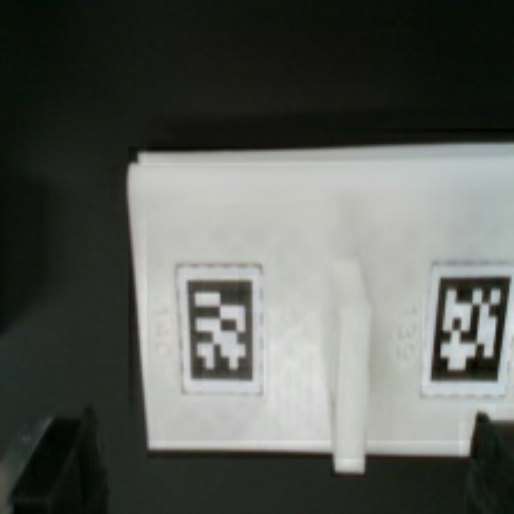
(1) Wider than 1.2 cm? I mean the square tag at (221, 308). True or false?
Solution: True.
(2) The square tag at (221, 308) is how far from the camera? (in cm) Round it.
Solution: 11 cm.
